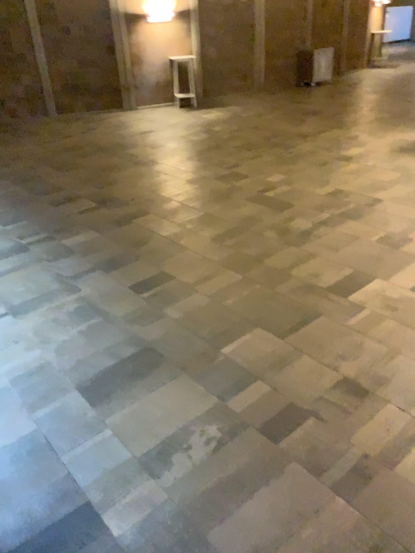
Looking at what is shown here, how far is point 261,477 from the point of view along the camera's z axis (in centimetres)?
228

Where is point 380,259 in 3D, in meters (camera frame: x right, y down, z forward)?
(1.59, -0.10, 4.18)

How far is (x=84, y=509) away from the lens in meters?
2.18

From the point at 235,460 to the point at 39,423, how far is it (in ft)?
3.84

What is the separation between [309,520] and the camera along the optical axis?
2061mm

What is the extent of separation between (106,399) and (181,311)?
1.03m

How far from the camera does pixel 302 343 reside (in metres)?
3.19

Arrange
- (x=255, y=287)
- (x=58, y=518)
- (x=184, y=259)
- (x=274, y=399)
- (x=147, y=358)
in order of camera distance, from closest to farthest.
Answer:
(x=58, y=518)
(x=274, y=399)
(x=147, y=358)
(x=255, y=287)
(x=184, y=259)

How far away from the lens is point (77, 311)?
3.70 metres

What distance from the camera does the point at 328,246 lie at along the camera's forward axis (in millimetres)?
4461

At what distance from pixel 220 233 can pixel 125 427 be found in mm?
2669

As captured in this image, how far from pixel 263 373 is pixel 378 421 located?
2.40 feet

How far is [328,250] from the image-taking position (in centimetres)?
438

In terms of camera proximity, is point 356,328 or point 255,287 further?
point 255,287

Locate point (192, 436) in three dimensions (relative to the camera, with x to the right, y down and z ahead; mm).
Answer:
(-79, 919, 2529)

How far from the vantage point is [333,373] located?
2.90 meters

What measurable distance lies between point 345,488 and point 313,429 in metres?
0.37

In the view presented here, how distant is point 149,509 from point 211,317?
1598 millimetres

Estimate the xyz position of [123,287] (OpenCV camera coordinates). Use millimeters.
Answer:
(-729, 147, 3994)

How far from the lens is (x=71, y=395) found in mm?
2861

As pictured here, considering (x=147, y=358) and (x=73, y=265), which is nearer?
(x=147, y=358)

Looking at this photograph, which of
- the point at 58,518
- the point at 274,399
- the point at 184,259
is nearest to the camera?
the point at 58,518
